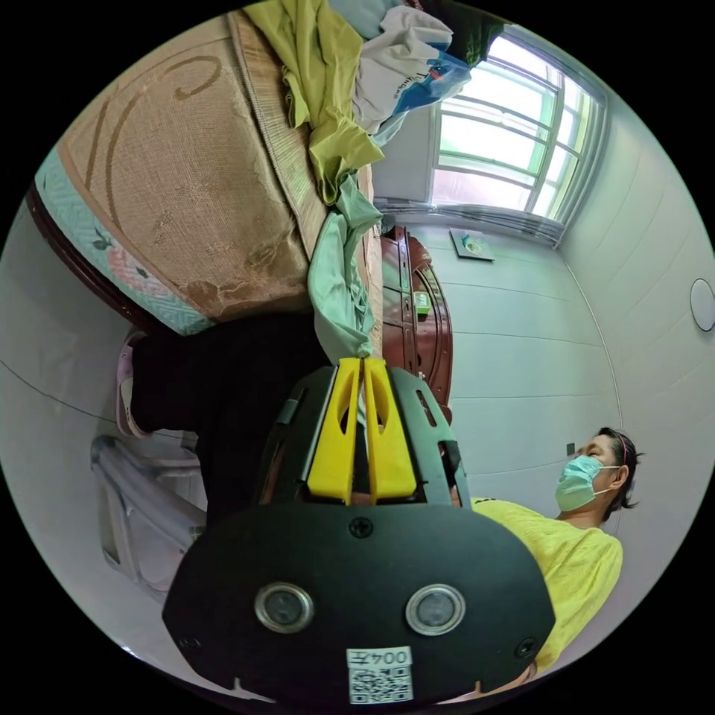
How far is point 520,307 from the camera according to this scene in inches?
89.11

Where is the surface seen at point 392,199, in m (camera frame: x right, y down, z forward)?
(0.483, -2.563, 2.662)

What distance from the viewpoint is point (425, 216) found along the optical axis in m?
2.807

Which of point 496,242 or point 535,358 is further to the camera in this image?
point 496,242

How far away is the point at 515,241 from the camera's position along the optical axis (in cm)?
274.3

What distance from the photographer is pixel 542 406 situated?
178.2 cm

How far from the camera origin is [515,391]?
1888 mm

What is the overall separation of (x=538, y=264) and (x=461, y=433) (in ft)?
10.464

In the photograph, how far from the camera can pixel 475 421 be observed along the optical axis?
1.829m

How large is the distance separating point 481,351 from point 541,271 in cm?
216.7

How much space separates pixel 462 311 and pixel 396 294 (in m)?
0.928

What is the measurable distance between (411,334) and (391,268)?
84.7 cm

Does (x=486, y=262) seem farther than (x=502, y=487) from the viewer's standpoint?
Yes

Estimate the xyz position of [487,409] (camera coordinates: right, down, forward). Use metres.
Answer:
(1.263, 0.454, 1.858)

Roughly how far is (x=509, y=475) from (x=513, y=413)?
2.081 feet

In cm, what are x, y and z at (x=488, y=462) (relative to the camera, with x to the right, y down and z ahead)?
(121.2, 94.7, 166.3)

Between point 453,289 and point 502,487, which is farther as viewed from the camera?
point 453,289

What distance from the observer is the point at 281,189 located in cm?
26.6

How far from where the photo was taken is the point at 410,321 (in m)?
1.871

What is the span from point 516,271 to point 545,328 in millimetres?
1022

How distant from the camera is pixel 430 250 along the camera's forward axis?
2.726 metres
